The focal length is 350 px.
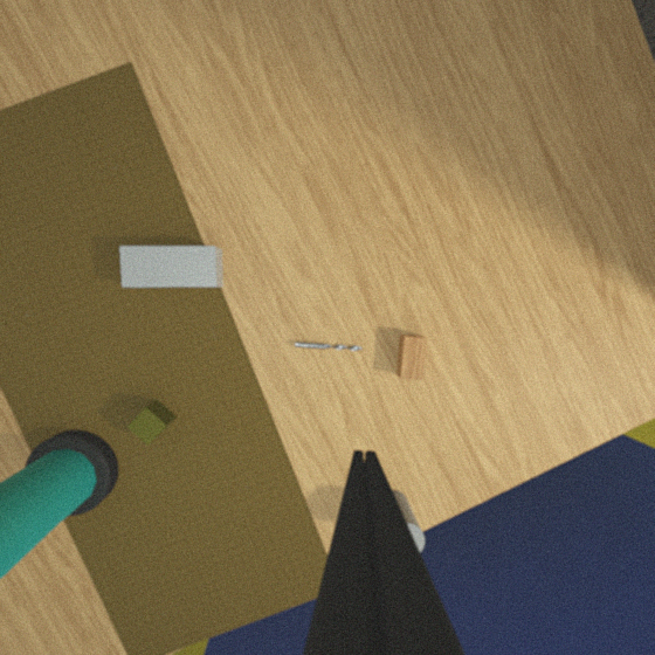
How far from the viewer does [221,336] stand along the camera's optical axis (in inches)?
15.24

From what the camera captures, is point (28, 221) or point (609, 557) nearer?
point (28, 221)

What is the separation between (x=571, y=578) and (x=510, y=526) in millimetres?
135

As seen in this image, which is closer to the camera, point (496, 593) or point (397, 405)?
point (397, 405)

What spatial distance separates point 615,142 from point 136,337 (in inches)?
22.23

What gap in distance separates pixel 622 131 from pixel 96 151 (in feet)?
1.84

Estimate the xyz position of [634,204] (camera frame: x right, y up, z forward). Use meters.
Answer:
(0.341, 0.137, 0.391)

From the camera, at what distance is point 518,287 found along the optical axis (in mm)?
395

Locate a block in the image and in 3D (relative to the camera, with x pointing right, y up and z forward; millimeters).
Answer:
(411, 357), at (89, -32, 375)

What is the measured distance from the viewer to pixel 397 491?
0.41 metres

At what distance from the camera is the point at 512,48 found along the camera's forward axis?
1.221 feet

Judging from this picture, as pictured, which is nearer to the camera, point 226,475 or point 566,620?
point 226,475

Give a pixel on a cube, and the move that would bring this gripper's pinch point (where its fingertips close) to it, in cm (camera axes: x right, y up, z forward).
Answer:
[151, 421], offset (-19.4, -5.1, 24.4)

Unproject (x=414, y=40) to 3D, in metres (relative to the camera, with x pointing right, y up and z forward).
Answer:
(0.091, 0.300, 0.368)

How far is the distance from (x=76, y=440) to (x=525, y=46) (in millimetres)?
631

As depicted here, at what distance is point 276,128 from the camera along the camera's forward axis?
14.61 inches

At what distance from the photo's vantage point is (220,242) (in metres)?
0.38

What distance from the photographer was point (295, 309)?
1.275 feet

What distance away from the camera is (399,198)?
38.2cm
